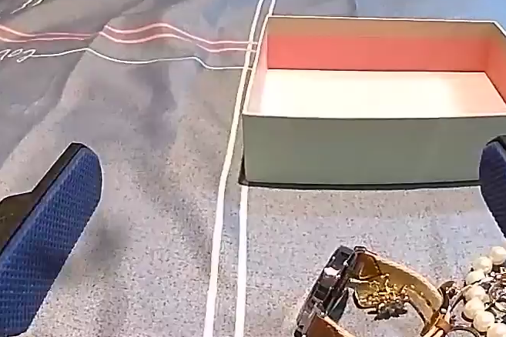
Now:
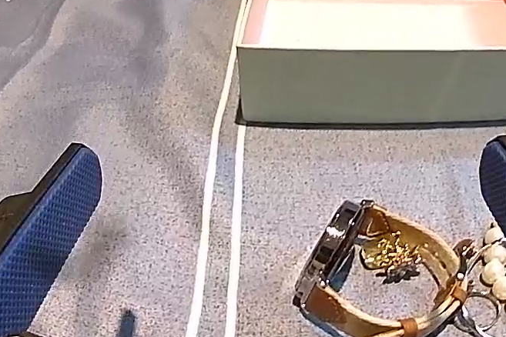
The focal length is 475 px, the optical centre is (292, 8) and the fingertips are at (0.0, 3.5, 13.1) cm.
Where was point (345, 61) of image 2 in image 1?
[338, 128]
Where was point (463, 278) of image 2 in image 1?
[446, 313]
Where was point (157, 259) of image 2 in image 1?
[170, 298]
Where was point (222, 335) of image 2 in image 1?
out of view
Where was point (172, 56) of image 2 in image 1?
[180, 122]
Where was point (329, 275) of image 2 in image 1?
[326, 309]
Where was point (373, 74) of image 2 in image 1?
[364, 137]
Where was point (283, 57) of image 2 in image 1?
[282, 124]
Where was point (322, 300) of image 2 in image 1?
[321, 328]
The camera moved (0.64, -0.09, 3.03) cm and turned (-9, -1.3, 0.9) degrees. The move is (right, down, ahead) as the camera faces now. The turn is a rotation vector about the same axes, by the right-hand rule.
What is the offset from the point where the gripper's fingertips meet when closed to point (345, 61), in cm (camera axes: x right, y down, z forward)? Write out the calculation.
Match in image 1: (338, 128)
Lens distortion: too large to triangulate
Depth: about 22.7 cm
Right of the camera = (x - centre x) * depth / focal length = (345 - 292) * 22.7 / 475 = 2.5 cm
Down from the camera = (y - centre y) * depth / focal length = (61 - 8) * 22.7 / 475 = 2.5 cm
From the fingertips = (right, down, depth) - fingertips = (2.5, 2.5, 22.7) - (0.0, 3.5, 13.1) = (2.5, -1.0, 9.6) cm
Between the fingers? no
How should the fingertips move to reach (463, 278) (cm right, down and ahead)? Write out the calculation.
Match in image 1: (446, 313)
Lens distortion: too large to triangulate
Depth: about 15.0 cm
Right of the camera: about 6.4 cm
Down from the camera: about 10.2 cm
From the fingertips = (right, down, depth) - fingertips = (6.4, 10.2, 15.0) - (0.0, 3.5, 13.1) = (6.4, 6.7, 1.9) cm
Between the fingers? no
